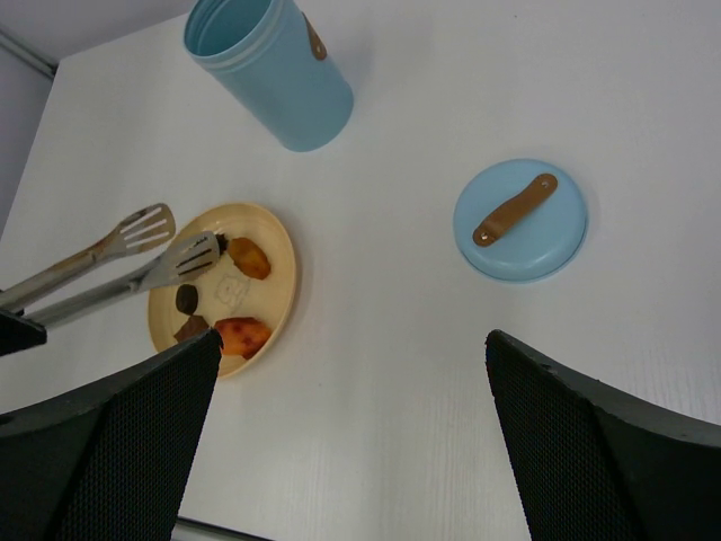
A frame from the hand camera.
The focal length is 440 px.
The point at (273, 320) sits forty-five centimetres from the camera.
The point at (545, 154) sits thirty-nine centimetres from the camera.
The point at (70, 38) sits eighty centimetres from the camera.
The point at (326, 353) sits forty-two centimetres from the camera.
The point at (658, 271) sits thirty-three centimetres from the camera.
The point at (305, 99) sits forty-four centimetres from the camera.
